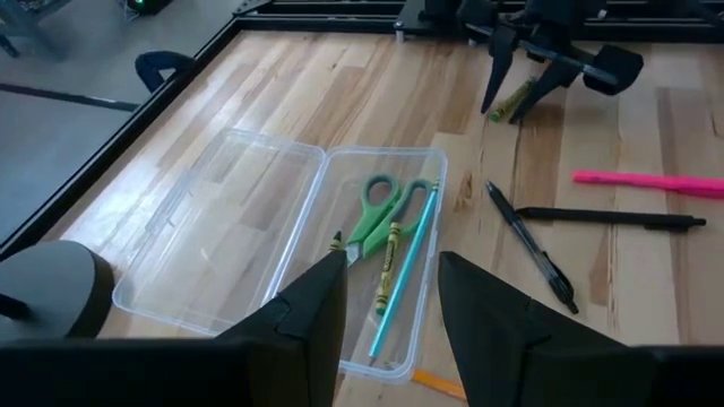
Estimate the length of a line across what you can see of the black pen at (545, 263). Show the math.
Actual size ≈ 13.8 cm
Opposite edges: (489, 180), (577, 311)
Apparent size = √((577 − 489)² + (311 − 180)²) = 158 px
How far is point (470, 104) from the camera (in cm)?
43.9
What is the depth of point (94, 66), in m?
2.634
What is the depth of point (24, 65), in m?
2.848
